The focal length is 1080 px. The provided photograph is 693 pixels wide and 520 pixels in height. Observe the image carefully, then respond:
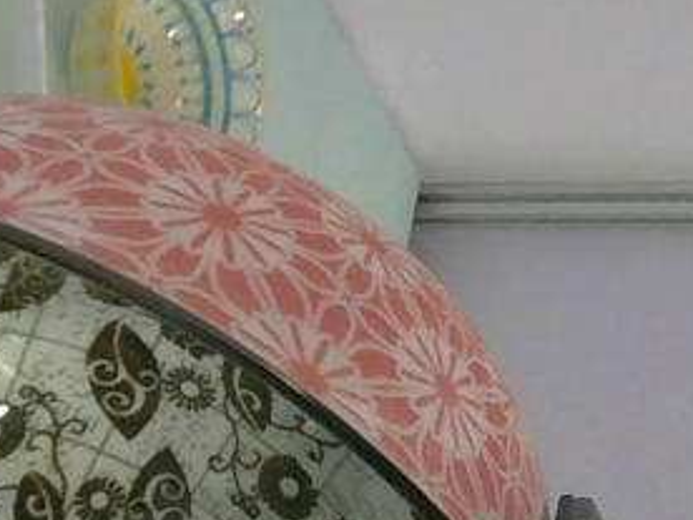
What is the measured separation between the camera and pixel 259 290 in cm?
10.5

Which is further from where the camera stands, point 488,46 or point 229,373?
point 488,46

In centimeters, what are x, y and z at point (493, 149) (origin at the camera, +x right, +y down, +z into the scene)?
(12.3, -9.0, 89.4)

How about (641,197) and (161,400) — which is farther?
(641,197)

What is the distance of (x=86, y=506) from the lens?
175 millimetres

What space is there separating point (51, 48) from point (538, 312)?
49.1 centimetres

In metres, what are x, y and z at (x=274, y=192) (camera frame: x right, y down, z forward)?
(-0.007, -0.007, 0.118)

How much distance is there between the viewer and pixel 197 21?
58.2cm

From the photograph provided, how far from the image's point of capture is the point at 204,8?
1.898 ft

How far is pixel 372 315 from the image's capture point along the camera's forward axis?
111 millimetres

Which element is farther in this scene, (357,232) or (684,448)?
(684,448)

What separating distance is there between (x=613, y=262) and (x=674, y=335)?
0.088 m

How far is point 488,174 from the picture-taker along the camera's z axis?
0.926m

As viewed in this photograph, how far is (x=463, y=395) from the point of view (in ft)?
0.368

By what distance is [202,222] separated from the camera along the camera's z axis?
10.9 cm

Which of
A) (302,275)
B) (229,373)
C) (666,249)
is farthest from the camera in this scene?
(666,249)

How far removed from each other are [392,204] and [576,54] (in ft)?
0.689

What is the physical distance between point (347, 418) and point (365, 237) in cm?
2.7

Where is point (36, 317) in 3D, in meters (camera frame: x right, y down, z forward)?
(-0.045, 0.009, 0.172)

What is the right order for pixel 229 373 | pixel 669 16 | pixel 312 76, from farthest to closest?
pixel 312 76, pixel 669 16, pixel 229 373

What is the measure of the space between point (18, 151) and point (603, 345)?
0.796 metres

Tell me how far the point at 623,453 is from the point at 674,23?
32.4 centimetres

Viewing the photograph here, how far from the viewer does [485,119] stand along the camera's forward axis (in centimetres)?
85.8
